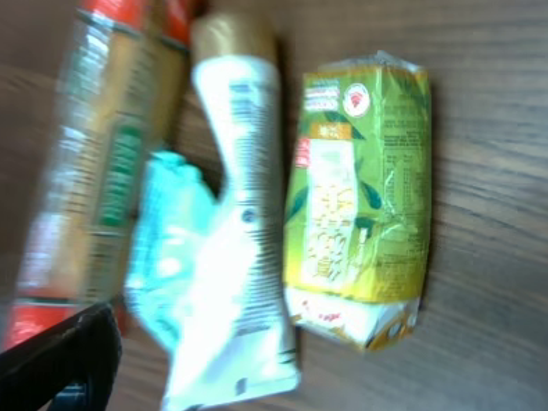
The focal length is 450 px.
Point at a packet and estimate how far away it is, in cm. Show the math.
Location: (360, 189)
Edges: (289, 195), (430, 204)
Apparent span = sqrt((430 - 289)**2 + (204 - 195)**2) = 141 px
True span ~ 6.8 cm
Distance = focal length * true span / apparent span = 450 * 6.8 / 141 = 21.7 cm
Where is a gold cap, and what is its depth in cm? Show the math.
Location: (230, 34)
Edges: (192, 38), (274, 38)
Apparent span = 274 - 192 = 82 px
True span ~ 4.5 cm
Distance = focal length * true span / apparent span = 450 * 4.5 / 82 = 24.7 cm
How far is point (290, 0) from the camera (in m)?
0.274
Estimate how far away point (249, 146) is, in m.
0.229
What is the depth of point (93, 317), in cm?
8.6
